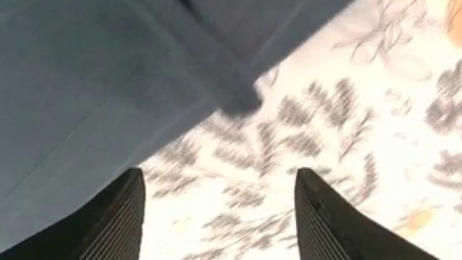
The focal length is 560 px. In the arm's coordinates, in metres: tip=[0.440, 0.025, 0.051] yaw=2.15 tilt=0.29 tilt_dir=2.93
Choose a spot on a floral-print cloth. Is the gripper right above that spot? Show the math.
Floral-print cloth: pixel (446, 103)
Where the gripper would land: (194, 94)
Offset right in the image ≈ 0.092 m
Offset up in the image ≈ -0.017 m
Image right, in the arm's axes = (cos(yaw), sin(yaw)) = (cos(2.15), sin(2.15)) = (-0.547, 0.837)
Image up, in the arm's axes = (-sin(yaw), cos(yaw)) = (-0.837, -0.547)
Move = offset right × image right + offset up × image up = 0.092 × (-0.547, 0.837) + (-0.017) × (-0.837, -0.547) = (-0.036, 0.086) m
Goal = tip + move = (0.440, 0.025) + (-0.036, 0.086) = (0.404, 0.111) m
Length of the move = √((-0.036)² + 0.086²) = 0.093 m
Lined up (within 0.02 m)? 0.093 ≥ 0.02, so no
